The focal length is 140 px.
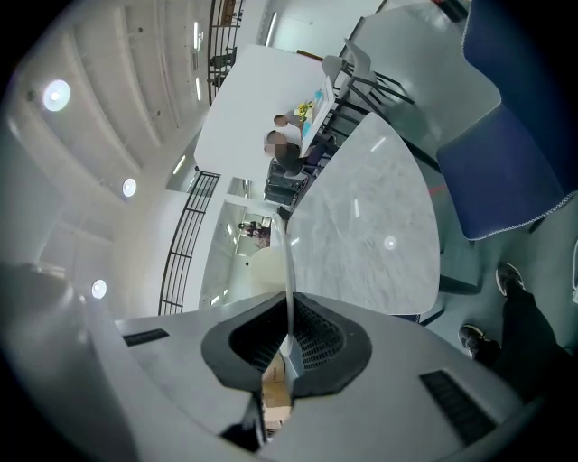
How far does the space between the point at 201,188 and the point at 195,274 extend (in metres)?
3.05

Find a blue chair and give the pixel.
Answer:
(506, 170)

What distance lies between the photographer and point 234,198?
14.680 ft

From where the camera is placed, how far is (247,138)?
2.99 m

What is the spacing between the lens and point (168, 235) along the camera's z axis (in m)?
3.60

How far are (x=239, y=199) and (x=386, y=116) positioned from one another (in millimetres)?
4459

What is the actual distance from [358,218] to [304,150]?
1211 millimetres

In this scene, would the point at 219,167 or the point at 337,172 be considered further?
the point at 219,167

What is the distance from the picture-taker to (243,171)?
422.5 centimetres

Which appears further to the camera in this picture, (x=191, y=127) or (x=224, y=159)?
(x=191, y=127)

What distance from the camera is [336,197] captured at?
1.754 ft

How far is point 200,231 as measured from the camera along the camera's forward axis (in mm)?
3810

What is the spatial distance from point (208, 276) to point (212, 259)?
580 mm

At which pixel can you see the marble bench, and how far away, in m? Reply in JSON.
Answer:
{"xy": [370, 234], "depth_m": 0.325}

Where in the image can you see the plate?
(289, 262)

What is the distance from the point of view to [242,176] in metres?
4.45

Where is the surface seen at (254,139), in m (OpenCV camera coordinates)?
(-0.908, -2.176, 3.009)

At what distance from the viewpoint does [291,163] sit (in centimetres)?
171.8

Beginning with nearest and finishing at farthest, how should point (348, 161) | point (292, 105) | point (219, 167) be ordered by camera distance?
point (348, 161), point (292, 105), point (219, 167)

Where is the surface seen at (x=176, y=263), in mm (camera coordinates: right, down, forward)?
(-3519, 1123, 3428)
